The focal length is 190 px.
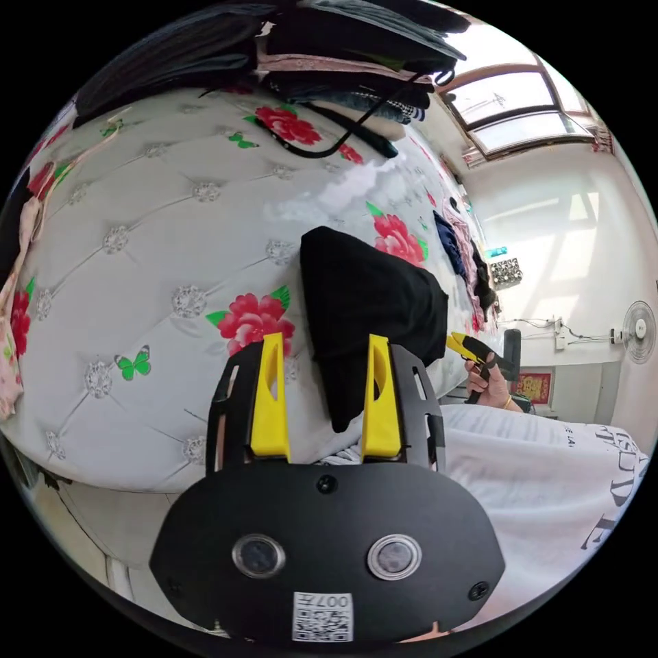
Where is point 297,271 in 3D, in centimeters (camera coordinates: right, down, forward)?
(-4.7, -8.7, 25.7)

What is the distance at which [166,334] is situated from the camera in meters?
0.16

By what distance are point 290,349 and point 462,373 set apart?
0.69m

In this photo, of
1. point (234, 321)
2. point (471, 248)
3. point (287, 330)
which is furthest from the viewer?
point (471, 248)

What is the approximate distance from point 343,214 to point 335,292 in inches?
7.66

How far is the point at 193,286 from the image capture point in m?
0.18

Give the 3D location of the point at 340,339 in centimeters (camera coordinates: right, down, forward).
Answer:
(1.0, 0.6, 23.5)

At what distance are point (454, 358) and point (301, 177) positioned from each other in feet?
2.17

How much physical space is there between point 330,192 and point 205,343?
1.094 ft

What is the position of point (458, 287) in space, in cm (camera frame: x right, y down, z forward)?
(54.1, -20.0, 70.4)

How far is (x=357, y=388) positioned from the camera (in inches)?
9.59

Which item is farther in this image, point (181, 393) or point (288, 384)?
point (288, 384)

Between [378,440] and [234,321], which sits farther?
[234,321]

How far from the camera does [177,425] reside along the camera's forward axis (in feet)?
0.49

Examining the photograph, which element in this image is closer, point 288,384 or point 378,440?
point 378,440

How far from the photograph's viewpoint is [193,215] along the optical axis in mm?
173

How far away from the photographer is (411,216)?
502mm

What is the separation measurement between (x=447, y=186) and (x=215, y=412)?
1.84 m

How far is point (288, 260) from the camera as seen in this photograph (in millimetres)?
249

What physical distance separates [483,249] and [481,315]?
4.190ft

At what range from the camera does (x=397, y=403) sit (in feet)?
0.26

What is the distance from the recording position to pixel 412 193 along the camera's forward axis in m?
0.55

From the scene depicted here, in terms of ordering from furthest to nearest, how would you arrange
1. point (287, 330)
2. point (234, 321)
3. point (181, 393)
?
point (287, 330) → point (234, 321) → point (181, 393)
